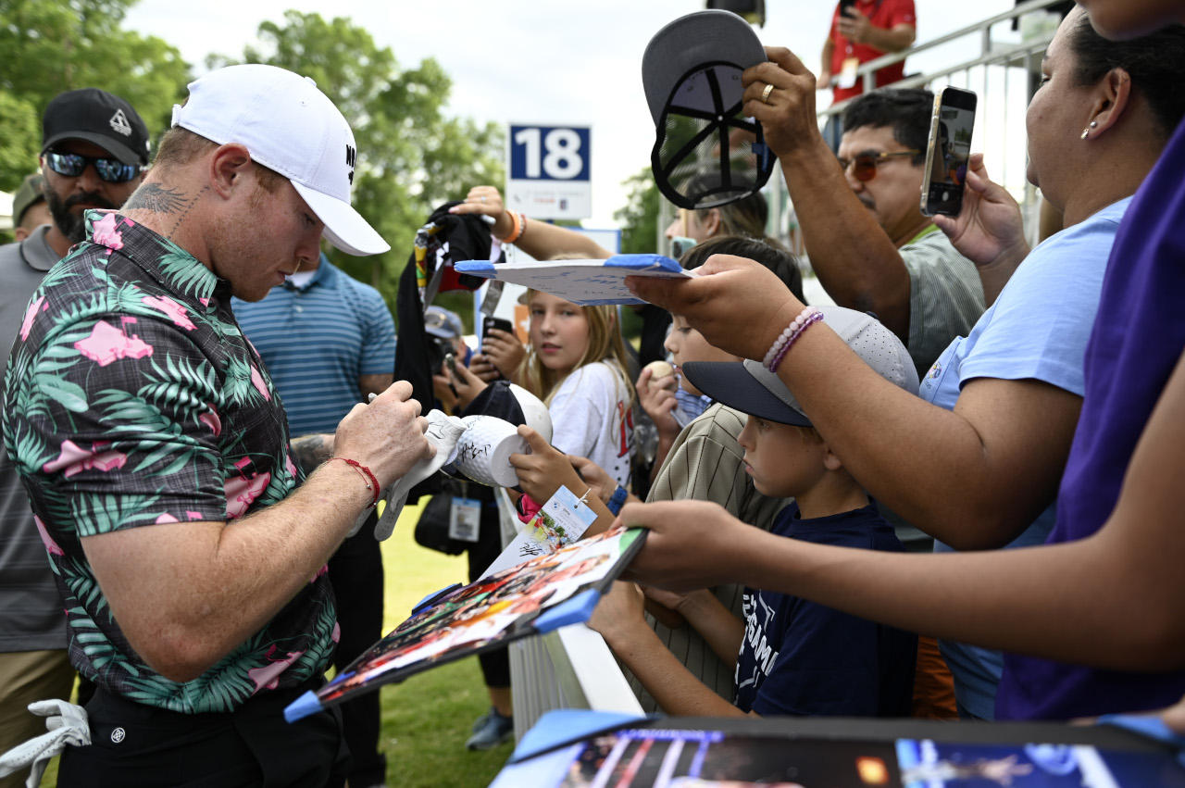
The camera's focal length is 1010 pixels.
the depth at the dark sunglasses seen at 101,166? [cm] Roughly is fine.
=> 172 cm
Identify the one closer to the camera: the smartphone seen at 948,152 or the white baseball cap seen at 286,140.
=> the white baseball cap
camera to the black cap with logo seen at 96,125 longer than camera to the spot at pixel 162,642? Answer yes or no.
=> yes
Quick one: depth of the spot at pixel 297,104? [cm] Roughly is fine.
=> 103 cm
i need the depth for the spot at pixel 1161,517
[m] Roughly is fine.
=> 0.63 m
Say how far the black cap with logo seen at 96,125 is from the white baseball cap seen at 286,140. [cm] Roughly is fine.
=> 90 cm
